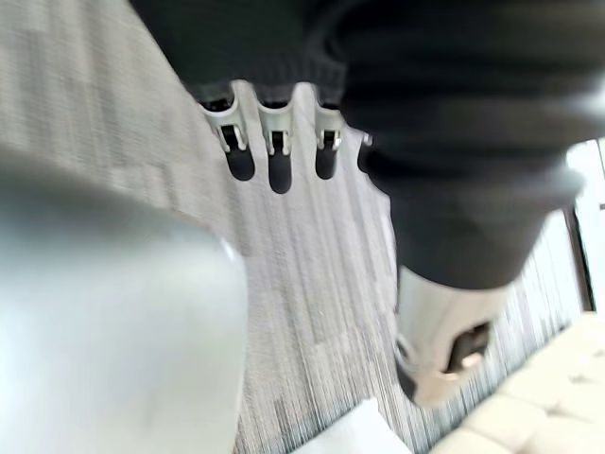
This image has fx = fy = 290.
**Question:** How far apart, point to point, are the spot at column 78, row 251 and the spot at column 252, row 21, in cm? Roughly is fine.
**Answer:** 7cm

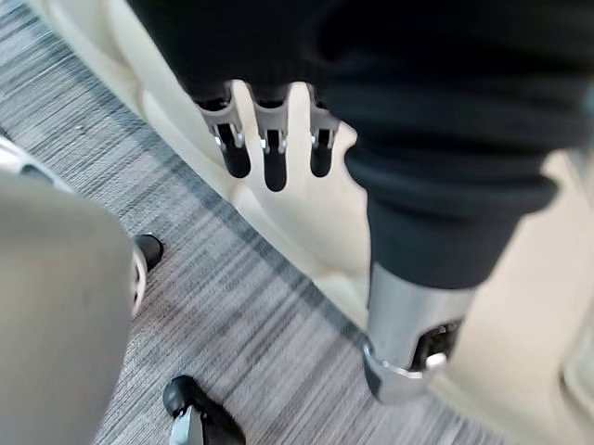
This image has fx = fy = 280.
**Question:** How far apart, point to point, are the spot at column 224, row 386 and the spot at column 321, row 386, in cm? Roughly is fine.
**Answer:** 21cm

